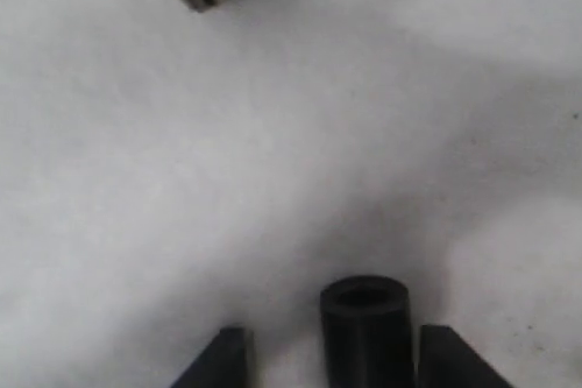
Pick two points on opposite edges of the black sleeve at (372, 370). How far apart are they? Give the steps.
Physical size ≈ 1.7 cm
Opposite edges: (328, 375), (413, 367)
Apparent size = √((413 − 328)² + (375 − 367)²) = 85 px
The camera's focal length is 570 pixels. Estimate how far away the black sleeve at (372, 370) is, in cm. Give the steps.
Distance from the camera = focal length × physical size / apparent size = 570 × 1.7 / 85 = 11.4 cm
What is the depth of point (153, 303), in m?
0.12
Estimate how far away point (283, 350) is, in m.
0.13
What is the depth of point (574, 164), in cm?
13.0
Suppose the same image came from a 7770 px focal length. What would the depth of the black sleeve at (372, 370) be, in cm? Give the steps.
Distance from the camera = focal length × physical size / apparent size = 7770 × 1.7 / 85 = 155.4 cm
